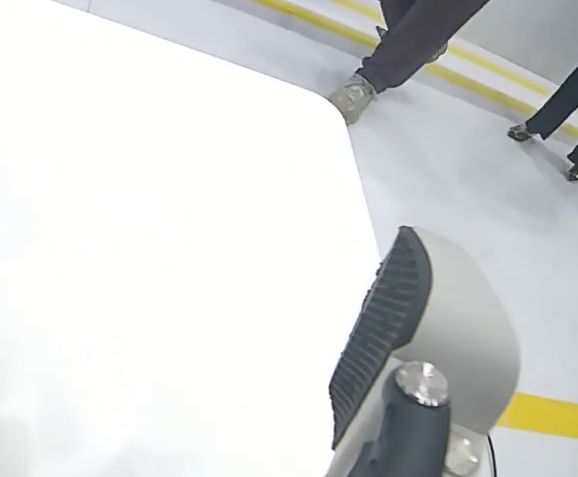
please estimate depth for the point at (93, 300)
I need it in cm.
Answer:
23.7 cm
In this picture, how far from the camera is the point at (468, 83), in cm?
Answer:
232.5 cm
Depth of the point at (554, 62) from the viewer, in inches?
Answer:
102.2 in
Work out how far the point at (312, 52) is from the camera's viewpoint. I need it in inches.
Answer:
71.0 in
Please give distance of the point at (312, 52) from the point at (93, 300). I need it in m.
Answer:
1.731 m
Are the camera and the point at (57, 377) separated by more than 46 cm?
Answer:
no
